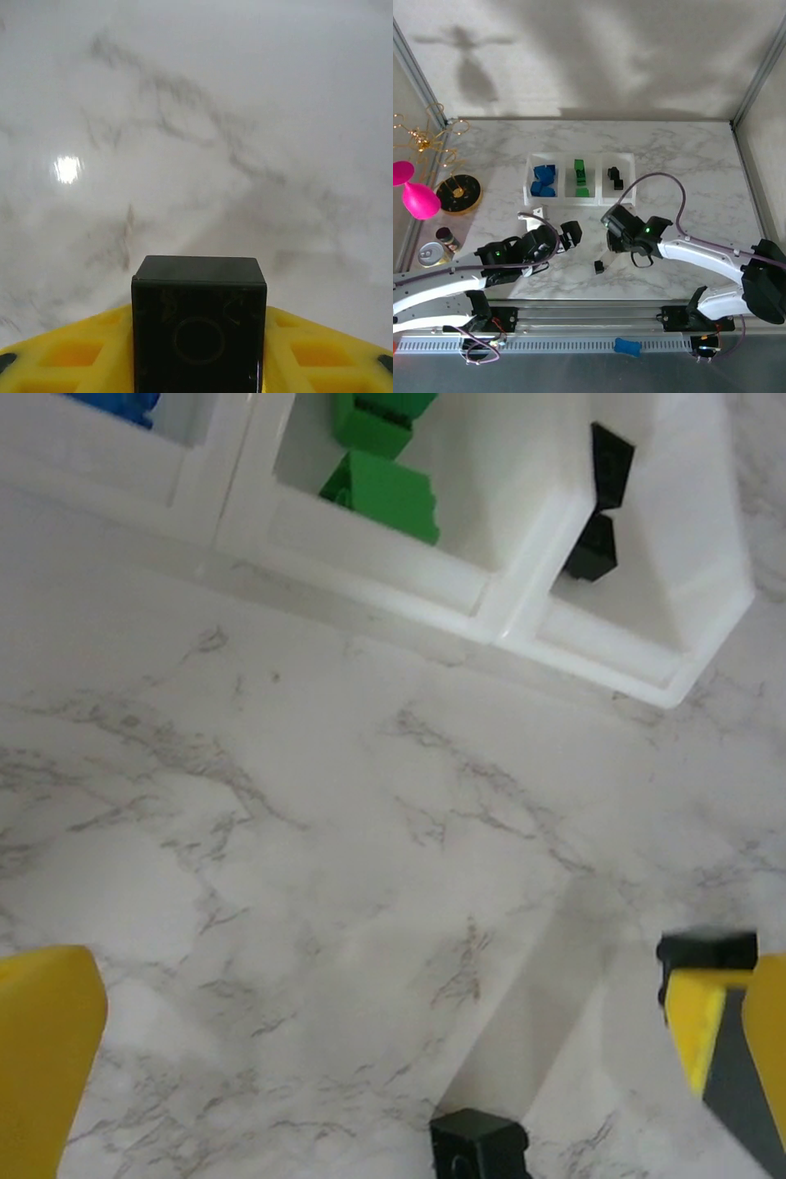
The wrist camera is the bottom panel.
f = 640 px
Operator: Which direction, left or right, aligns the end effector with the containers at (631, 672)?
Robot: right
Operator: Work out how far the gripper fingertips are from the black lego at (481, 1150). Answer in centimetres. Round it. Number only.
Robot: 15
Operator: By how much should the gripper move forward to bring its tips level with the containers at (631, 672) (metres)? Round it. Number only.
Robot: 0.23
